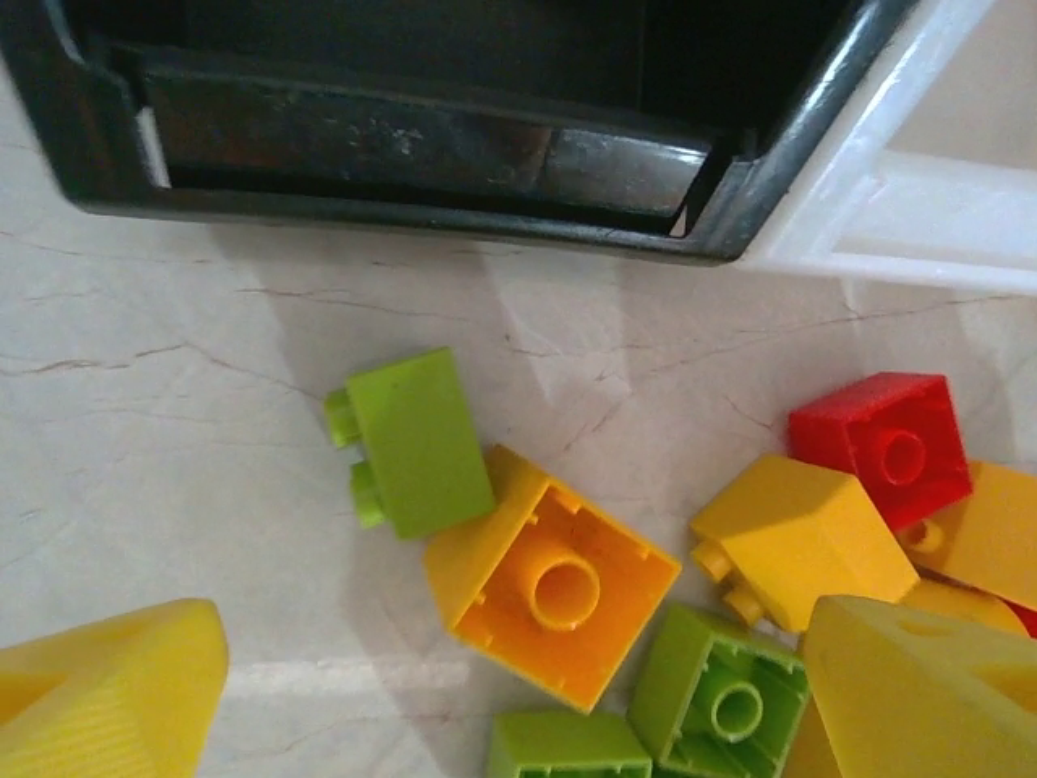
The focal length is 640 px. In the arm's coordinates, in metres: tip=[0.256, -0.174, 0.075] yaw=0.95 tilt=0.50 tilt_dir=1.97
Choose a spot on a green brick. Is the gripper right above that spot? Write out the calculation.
Green brick: pixel (538, 744)
Spot straight below the gripper: (485, 591)
Offset right in the picture ≈ 0.017 m
Offset up in the picture ≈ -0.043 m
Picture right, in the arm's axes = (cos(yaw), sin(yaw)) = (cos(0.95), sin(0.95)) = (0.582, 0.813)
Picture up, in the arm's axes = (-sin(yaw), cos(yaw)) = (-0.813, 0.582)
Move = offset right × picture right + offset up × picture up = 0.017 × (0.582, 0.813) + (-0.043) × (-0.813, 0.582) = (0.045, -0.011) m
Target = tip + move = (0.256, -0.174) + (0.045, -0.011) = (0.301, -0.185) m
Length of the move = √(0.045² + (-0.011)²) = 0.046 m
Lined up (within 0.02 m)? 0.046 ≥ 0.02, so no
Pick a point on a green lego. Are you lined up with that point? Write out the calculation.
Green lego: pixel (423, 482)
Spot straight below the gripper: (485, 591)
Offset right in the picture ≈ -0.010 m
Offset up in the picture ≈ 0.019 m
Picture right, in the arm's axes = (cos(yaw), sin(yaw)) = (cos(0.95), sin(0.95)) = (0.582, 0.813)
Picture up, in the arm's axes = (-sin(yaw), cos(yaw)) = (-0.813, 0.582)
Move = offset right × picture right + offset up × picture up = -0.010 × (0.582, 0.813) + 0.019 × (-0.813, 0.582) = (-0.021, 0.003) m
Target = tip + move = (0.256, -0.174) + (-0.021, 0.003) = (0.235, -0.171) m
Length of the move = √((-0.021)² + 0.003²) = 0.021 m
Lined up (within 0.02 m)? 0.021 ≥ 0.02, so no
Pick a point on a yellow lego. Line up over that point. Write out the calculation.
Yellow lego: pixel (545, 584)
Spot straight below the gripper: (485, 591)
Offset right in the picture ≈ 0.013 m
Offset up in the picture ≈ -0.001 m
Picture right, in the arm's axes = (cos(yaw), sin(yaw)) = (cos(0.95), sin(0.95)) = (0.582, 0.813)
Picture up, in the arm's axes = (-sin(yaw), cos(yaw)) = (-0.813, 0.582)
Move = offset right × picture right + offset up × picture up = 0.013 × (0.582, 0.813) + (-0.001) × (-0.813, 0.582) = (0.008, 0.010) m
Target = tip + move = (0.256, -0.174) + (0.008, 0.010) = (0.264, -0.164) m
Length of the move = √(0.008² + 0.010²) = 0.013 m
Lined up before the move (within 0.02 m)? 0.013 < 0.02, so yes
